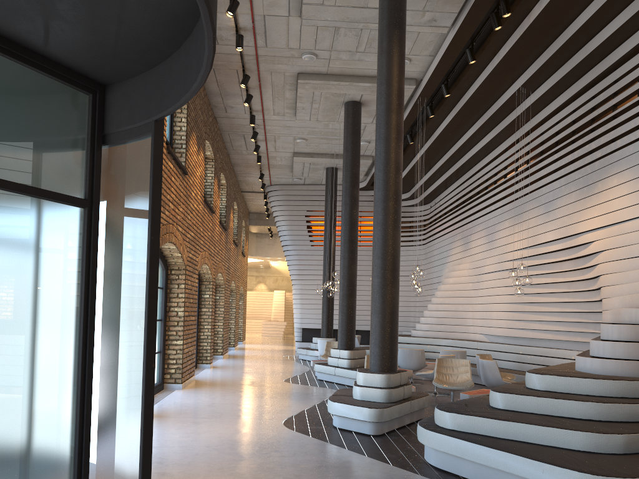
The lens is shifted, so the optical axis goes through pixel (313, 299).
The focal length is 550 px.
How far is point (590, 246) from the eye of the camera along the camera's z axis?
866 cm

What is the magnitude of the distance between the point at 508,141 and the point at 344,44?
4.54 metres

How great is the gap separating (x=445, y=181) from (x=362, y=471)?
41.1 ft

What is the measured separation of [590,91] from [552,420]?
6.32 metres

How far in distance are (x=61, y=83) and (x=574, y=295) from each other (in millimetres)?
9264

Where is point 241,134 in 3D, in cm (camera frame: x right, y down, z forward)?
(-189, -436, 1458)

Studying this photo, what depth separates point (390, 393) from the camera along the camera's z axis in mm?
6936

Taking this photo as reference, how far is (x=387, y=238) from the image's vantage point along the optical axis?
23.7 feet

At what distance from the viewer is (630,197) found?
758 centimetres

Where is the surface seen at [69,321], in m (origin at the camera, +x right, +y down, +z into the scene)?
(-1.33, 0.12, 3.00)

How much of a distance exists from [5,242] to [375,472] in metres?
3.70

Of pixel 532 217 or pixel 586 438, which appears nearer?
pixel 586 438

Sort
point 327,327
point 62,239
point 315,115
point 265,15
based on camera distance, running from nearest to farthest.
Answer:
point 62,239 < point 265,15 < point 315,115 < point 327,327

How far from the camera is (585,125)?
9.09 m

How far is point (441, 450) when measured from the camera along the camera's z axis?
5132 mm

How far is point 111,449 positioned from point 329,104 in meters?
10.3

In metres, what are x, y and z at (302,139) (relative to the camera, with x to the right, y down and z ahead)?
(-0.29, -4.28, 14.76)

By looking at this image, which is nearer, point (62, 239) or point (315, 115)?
point (62, 239)

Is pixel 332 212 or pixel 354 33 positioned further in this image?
pixel 332 212

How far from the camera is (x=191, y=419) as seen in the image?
730 centimetres

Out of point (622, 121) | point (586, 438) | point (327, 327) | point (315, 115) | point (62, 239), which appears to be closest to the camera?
point (62, 239)

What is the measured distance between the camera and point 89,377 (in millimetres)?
3085

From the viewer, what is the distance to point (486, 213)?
1319 cm
